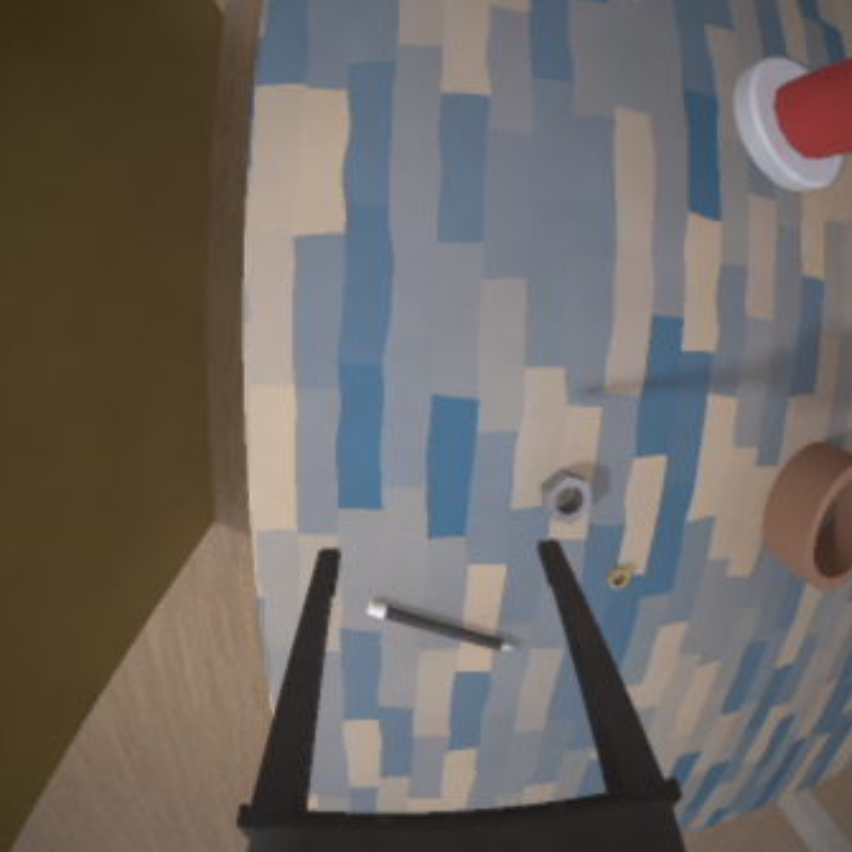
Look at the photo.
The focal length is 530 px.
how far ahead along the gripper direction is the nut at x=573, y=504
Answer: 97 mm
In gripper-forward terms, how far away is the roll of tape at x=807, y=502 from the tips?
Answer: 73 mm
How big is the gap between the gripper tips and the pen?
Answer: 145 mm
Am I, at my fingertips, closer than 260 mm to the spot at pixel x=581, y=776?
Answer: No
What 3D move, in the hand's own frame, puts the fingertips on the spot at pixel x=782, y=240?
Answer: 231 mm right, 108 mm up, 146 mm forward
Is the nut at x=573, y=504 left or right of the robot hand?
Answer: Right
